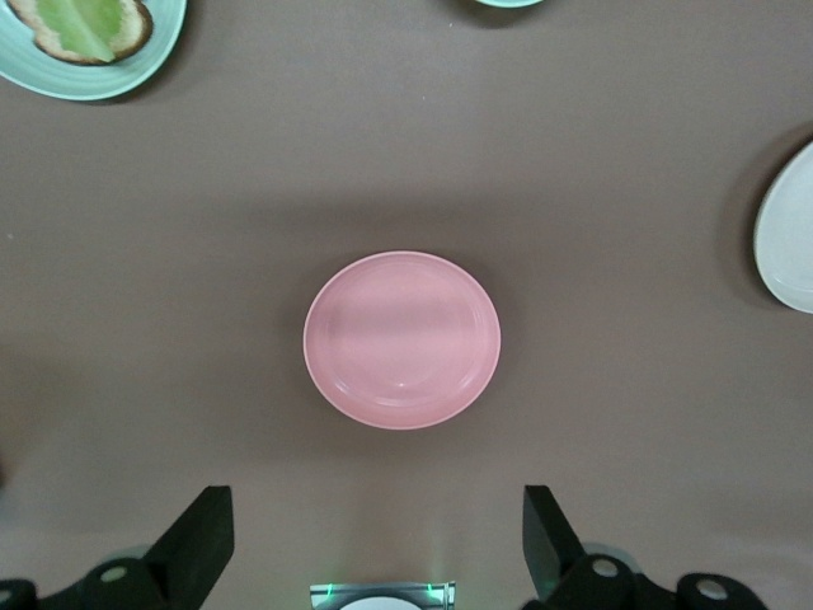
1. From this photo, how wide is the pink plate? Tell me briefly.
Around 0.198 meters across.
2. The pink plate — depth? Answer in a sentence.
It's roughly 0.517 meters from the lens.
